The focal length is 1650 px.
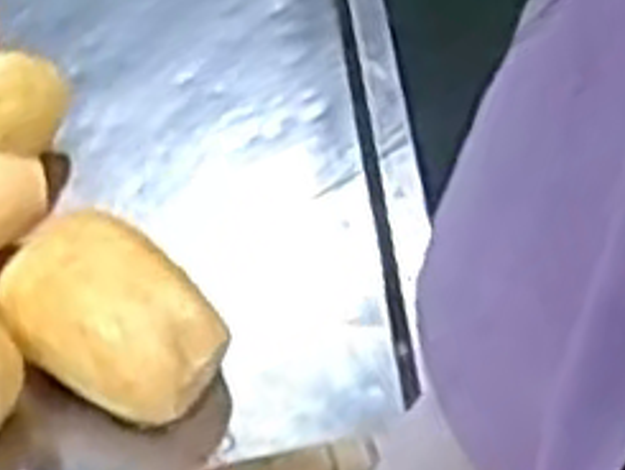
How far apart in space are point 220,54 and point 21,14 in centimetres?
12.2

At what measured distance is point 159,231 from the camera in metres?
0.88

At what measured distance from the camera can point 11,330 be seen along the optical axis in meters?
0.74

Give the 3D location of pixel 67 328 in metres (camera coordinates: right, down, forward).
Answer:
(-0.107, 0.041, 0.717)

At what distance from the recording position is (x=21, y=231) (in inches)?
32.10

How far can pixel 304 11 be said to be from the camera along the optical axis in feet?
3.18

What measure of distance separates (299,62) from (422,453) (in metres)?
0.51

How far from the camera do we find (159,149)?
87.0 cm

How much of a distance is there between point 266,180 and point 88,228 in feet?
0.57

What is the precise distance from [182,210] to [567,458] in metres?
0.58

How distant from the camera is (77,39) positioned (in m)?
0.94

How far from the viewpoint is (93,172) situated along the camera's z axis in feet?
2.81

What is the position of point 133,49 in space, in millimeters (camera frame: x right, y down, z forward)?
(-102, -106, 944)

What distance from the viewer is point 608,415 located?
299mm

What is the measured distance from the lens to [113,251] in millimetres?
724

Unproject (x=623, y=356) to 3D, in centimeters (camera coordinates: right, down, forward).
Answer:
(5.6, 2.2, 29.6)
